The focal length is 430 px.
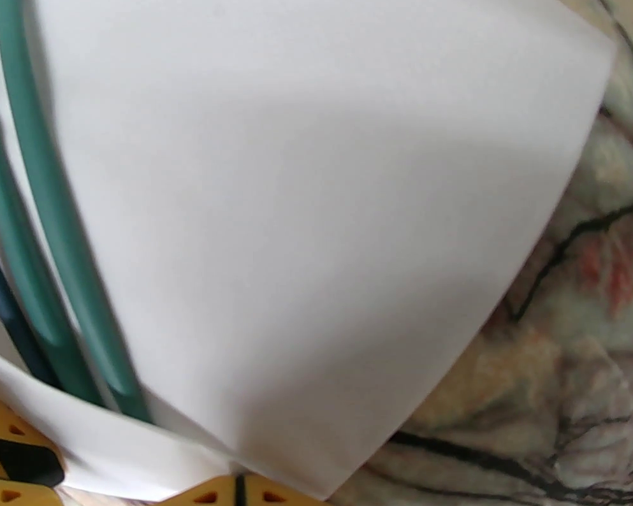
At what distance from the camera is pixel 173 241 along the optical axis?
0.260 feet

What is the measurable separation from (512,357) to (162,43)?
3.50 inches

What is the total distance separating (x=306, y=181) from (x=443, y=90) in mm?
28

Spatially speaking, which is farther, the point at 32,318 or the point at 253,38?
the point at 32,318

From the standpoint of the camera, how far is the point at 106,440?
91 mm

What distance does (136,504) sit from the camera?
10.5cm

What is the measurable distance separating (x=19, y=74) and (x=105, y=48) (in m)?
0.023

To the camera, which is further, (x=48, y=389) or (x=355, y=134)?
(x=48, y=389)

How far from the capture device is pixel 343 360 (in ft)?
0.261

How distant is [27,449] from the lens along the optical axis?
0.093 meters

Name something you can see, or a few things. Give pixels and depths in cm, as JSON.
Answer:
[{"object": "marble table", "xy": [576, 297], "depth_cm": 6.8}, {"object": "utensils", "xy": [37, 170], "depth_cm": 7.6}, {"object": "paper napkin", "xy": [289, 170], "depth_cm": 7.2}]

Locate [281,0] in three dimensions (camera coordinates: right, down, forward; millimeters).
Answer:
(-4, -44, 64)

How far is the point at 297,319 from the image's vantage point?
79mm

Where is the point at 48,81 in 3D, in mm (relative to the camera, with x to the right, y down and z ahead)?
(-58, -39, 75)

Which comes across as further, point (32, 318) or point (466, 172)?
point (32, 318)

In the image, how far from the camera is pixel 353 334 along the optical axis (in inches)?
3.06

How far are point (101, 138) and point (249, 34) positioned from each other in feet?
0.121

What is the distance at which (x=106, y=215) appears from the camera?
0.263 ft
